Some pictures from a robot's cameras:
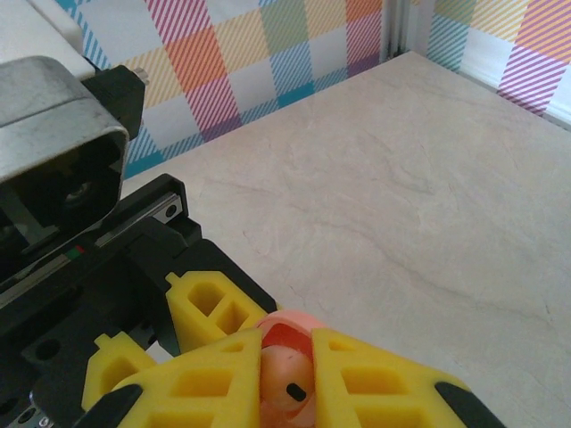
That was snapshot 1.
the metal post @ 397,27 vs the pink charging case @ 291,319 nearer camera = the pink charging case
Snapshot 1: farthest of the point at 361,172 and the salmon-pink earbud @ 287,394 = the point at 361,172
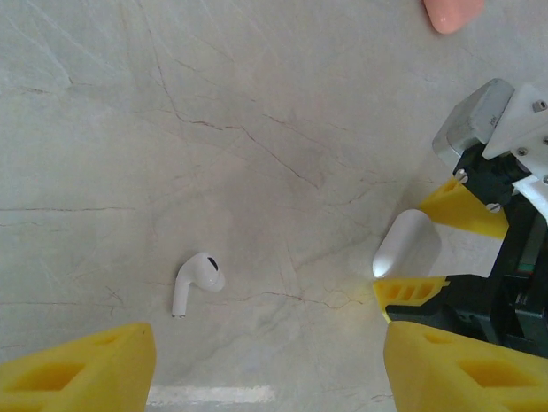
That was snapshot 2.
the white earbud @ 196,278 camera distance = 16.6 cm
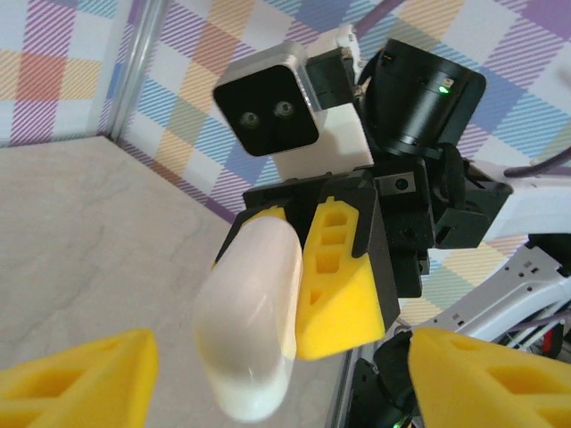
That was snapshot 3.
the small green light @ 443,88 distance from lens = 20.5 cm
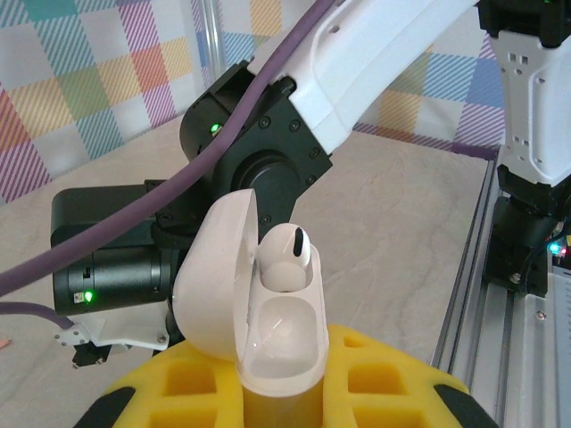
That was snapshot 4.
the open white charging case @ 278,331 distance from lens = 7.9 cm
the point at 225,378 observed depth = 6.4 cm
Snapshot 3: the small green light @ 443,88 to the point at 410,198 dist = 8.4 cm
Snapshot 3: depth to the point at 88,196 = 62.5 cm
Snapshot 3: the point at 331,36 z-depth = 15.8 cm
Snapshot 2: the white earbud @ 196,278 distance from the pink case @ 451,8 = 27.2 cm
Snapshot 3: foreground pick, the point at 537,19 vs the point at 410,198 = the point at 410,198
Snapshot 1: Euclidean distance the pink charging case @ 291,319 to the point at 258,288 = 2.8 cm
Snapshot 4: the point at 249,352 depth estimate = 7.3 cm
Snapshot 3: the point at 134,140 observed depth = 89.2 cm
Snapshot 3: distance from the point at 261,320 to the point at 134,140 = 91.3 cm
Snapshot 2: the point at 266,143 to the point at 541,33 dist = 38.3 cm
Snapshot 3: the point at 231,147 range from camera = 81.6 cm
